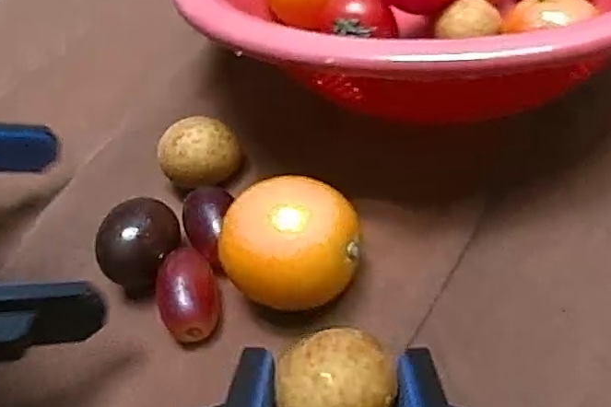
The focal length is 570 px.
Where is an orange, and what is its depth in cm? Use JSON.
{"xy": [292, 234], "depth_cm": 13.4}
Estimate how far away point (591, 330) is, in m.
0.135
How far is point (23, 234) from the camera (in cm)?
19.4
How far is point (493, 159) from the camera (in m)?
0.173
